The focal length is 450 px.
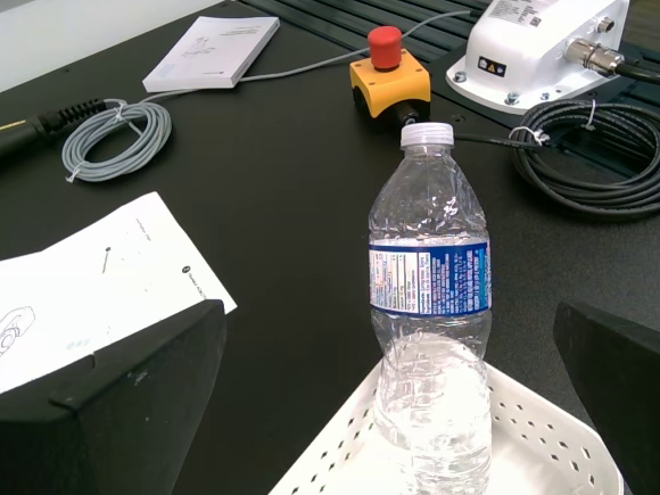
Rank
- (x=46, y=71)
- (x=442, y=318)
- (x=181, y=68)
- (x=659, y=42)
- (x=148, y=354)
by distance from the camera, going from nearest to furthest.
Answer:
(x=148, y=354) → (x=442, y=318) → (x=181, y=68) → (x=46, y=71) → (x=659, y=42)

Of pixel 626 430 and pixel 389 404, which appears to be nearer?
pixel 626 430

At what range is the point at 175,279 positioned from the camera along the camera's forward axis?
422 mm

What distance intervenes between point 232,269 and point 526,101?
1.217ft

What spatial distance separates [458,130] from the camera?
1.622ft

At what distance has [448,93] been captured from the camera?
54.1 cm

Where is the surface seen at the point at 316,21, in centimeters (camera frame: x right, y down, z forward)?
(-2.2, -39.3, 76.3)

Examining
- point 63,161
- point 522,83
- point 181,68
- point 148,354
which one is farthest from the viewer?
point 181,68

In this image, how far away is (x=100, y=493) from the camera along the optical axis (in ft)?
0.212

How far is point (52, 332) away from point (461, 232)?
1.223 feet

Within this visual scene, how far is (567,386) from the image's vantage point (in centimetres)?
30.0

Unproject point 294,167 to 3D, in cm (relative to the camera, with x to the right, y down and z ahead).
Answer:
(-4.0, -9.0, 50.4)

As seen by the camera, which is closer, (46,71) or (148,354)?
(148,354)

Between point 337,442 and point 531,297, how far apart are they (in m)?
0.192

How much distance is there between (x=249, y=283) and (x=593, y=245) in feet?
0.993

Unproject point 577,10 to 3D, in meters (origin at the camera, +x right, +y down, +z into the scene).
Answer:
(0.262, -0.251, 0.452)

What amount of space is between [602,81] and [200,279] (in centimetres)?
50.0

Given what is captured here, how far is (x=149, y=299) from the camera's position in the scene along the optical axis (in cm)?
41.1

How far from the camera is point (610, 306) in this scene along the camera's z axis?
331 millimetres

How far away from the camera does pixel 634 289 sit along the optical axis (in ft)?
1.104

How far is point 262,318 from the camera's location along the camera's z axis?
0.381 metres

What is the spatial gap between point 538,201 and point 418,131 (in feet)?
0.766

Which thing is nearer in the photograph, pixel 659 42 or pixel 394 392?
pixel 394 392
